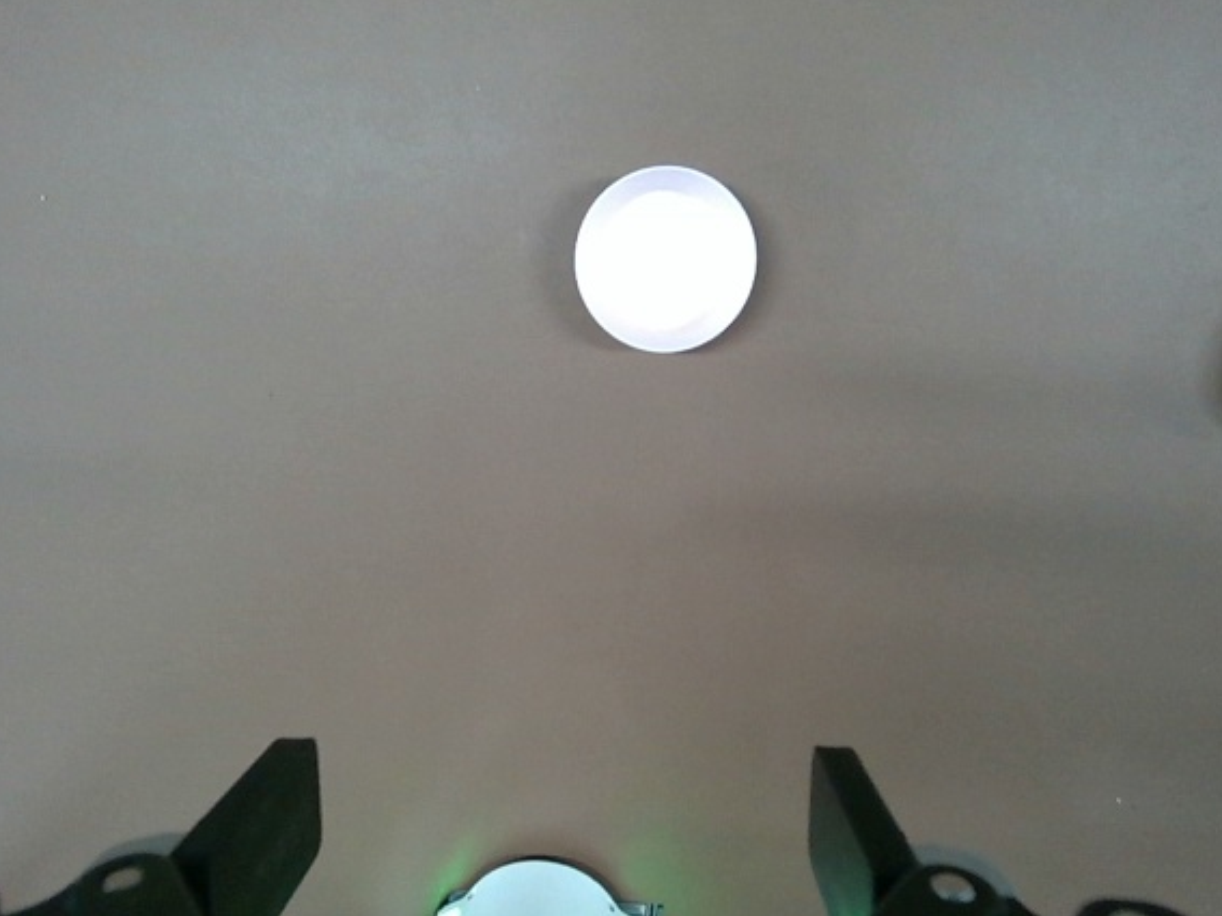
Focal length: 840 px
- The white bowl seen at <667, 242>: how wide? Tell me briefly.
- Around 12.3 cm across.
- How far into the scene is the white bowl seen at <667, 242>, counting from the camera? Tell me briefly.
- Around 58.4 cm.
